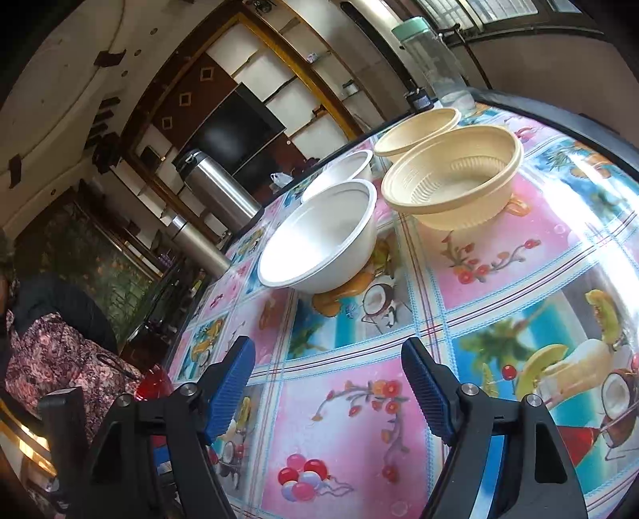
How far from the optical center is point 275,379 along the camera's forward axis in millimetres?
212

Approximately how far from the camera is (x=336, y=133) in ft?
6.92

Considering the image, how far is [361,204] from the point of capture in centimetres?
25.8

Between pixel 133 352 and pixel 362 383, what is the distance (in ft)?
10.19

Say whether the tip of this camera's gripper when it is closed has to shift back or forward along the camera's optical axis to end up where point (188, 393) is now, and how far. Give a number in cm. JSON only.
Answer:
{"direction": "back", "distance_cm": 6.0}

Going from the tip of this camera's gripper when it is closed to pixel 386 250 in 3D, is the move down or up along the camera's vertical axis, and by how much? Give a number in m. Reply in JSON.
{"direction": "up", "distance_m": 0.059}

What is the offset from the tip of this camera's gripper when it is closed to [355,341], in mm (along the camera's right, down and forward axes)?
(22, 16, 58)

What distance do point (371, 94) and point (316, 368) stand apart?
89.41 inches

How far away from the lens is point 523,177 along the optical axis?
6.45 inches

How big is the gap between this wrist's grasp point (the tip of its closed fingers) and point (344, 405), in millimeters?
61

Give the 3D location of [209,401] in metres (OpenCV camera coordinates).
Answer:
(-0.040, 0.044, 0.069)

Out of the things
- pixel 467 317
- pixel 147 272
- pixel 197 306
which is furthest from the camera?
pixel 147 272

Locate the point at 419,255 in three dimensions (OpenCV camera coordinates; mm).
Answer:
(80, -16, 201)

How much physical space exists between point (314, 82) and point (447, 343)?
7.761ft

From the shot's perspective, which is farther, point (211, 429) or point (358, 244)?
point (358, 244)

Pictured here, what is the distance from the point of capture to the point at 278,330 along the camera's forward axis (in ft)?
0.85

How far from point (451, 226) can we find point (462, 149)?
0.11m

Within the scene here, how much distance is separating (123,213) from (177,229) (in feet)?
11.89

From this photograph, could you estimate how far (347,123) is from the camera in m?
1.97

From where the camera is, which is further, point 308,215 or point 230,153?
point 230,153

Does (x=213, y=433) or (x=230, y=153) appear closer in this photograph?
(x=213, y=433)

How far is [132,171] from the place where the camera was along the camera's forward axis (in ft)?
7.30

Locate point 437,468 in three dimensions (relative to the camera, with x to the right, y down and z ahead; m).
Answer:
(0.058, 0.102, 0.088)

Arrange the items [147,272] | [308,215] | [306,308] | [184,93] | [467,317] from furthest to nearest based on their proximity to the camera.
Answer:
[147,272] > [184,93] > [308,215] > [306,308] > [467,317]

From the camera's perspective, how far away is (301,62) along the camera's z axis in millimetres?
1571

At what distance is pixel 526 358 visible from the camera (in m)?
0.10

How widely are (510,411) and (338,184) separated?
0.27m
